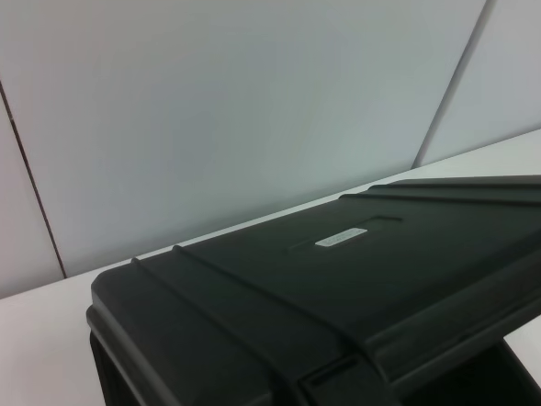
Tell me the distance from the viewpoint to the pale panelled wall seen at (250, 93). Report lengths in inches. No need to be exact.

About 18 in.

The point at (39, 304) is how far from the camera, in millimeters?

About 487 mm.

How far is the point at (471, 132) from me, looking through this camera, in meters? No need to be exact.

About 0.67 m.

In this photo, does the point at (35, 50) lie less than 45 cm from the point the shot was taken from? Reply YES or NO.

YES.

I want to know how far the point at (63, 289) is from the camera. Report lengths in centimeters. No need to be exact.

About 50 cm.

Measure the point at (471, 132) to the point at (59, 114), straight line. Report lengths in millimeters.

About 476 mm.

